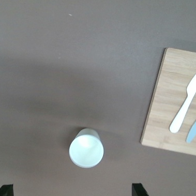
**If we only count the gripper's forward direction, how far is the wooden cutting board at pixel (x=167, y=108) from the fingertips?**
320 mm.

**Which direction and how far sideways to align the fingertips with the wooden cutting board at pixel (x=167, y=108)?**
Right by 210 mm.

